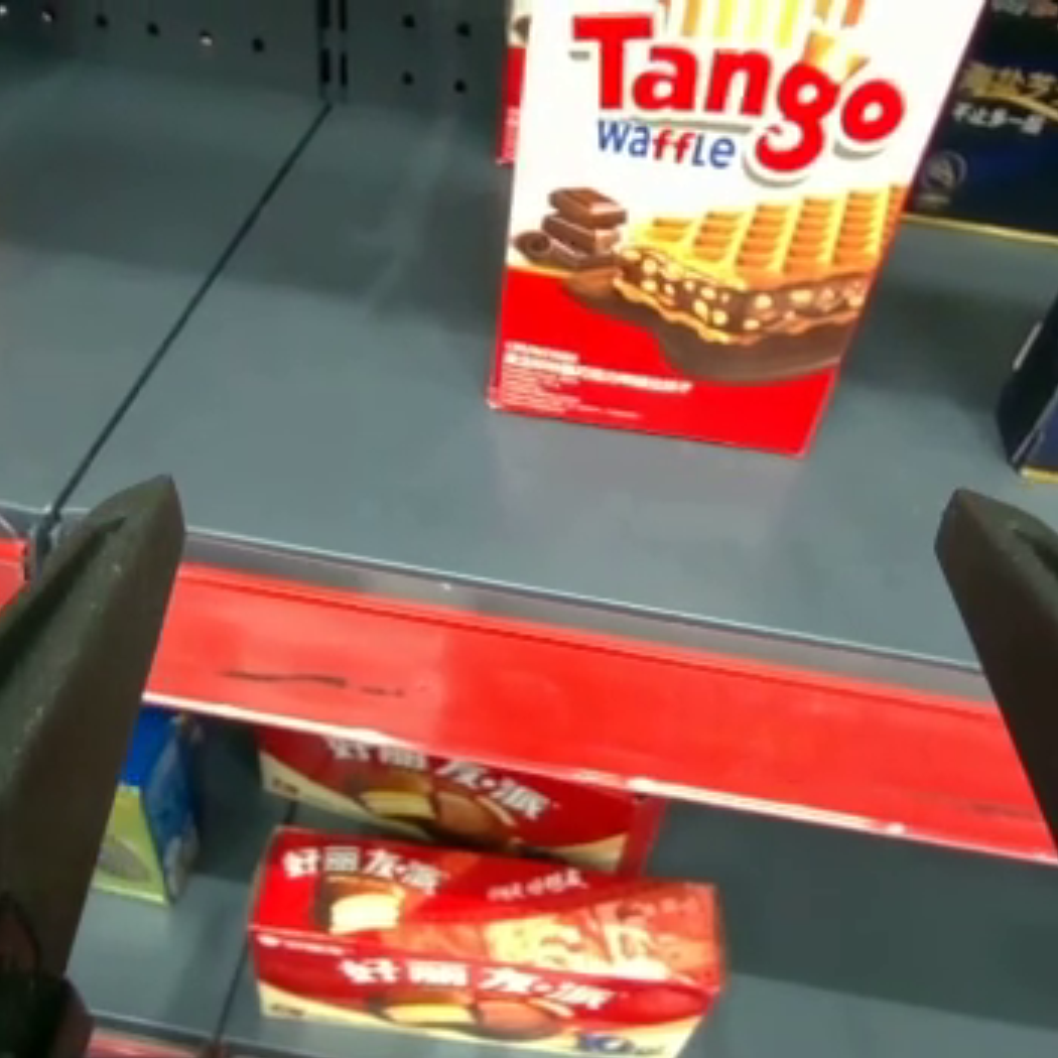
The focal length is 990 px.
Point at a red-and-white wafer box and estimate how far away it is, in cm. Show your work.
Position in the image: (699, 210)
Opposite edges: (513, 186), (892, 228)
Span in the image = √((892 - 513)² + (228 - 186)²) = 381 px
True span ≈ 10.0 cm
Distance from the camera = focal length × true span / span in the image = 990 × 10.0 / 381 = 26.0 cm
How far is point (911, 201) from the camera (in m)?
0.432
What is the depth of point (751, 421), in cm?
30.5
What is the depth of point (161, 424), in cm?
29.0
